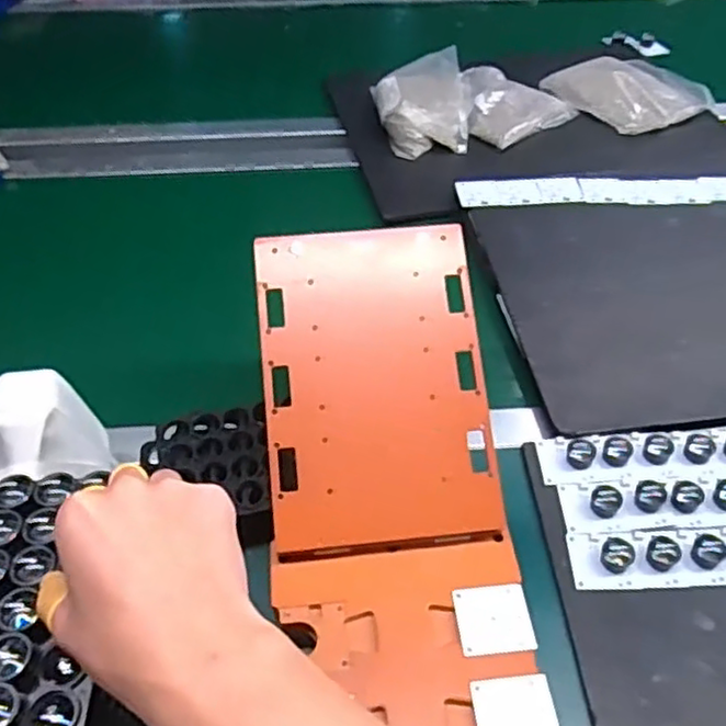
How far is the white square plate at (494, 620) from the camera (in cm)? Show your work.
Endpoints: (456, 624), (529, 616)
Real span ~ 4.8 cm
Apparent span = sqrt((529 - 456)**2 + (624 - 616)**2) = 73 px
Focal length ~ 720 px
Depth = focal length * real span / apparent span = 720 * 4.8 / 73 = 47.3 cm
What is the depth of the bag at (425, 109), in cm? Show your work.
Endpoints: (434, 52), (458, 154)
Real span ~ 13.8 cm
Apparent span = sqrt((458 - 434)**2 + (154 - 52)**2) = 105 px
Depth = focal length * real span / apparent span = 720 * 13.8 / 105 = 94.6 cm
